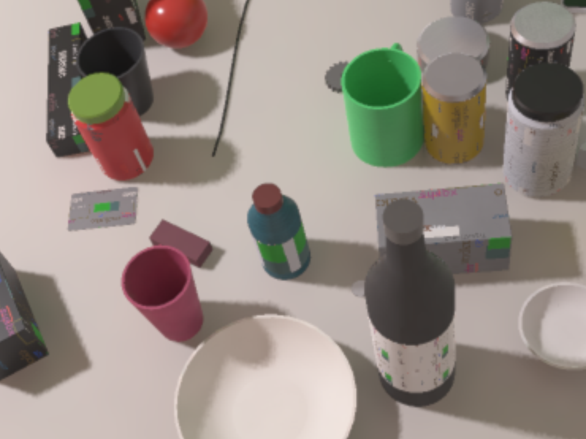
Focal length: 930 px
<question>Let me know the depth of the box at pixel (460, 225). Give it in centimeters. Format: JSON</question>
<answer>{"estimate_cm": 96}</answer>
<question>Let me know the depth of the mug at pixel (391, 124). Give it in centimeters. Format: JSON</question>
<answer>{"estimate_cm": 102}</answer>
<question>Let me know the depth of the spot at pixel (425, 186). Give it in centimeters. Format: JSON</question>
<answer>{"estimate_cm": 107}</answer>
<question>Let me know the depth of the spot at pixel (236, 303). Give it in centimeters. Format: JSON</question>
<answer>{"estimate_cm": 102}</answer>
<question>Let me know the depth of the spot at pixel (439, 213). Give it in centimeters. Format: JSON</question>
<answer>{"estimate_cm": 97}</answer>
